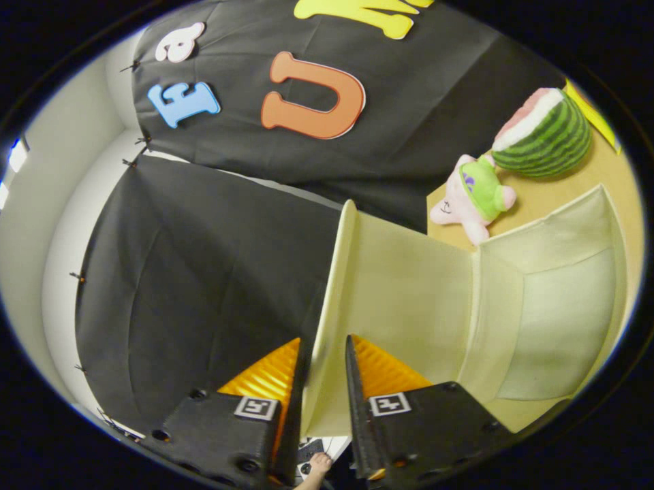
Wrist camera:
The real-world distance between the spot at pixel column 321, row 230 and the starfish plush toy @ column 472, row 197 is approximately 57.6 cm.
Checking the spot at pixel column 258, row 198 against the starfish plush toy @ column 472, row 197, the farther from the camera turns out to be the spot at pixel column 258, row 198.
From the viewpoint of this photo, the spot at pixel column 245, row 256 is 76.2 cm away.
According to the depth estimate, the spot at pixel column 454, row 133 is 44.6 cm from the camera.
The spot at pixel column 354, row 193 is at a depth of 79.1 cm.
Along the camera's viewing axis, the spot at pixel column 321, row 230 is 83.2 cm out.
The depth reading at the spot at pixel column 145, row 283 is 63.4 cm.
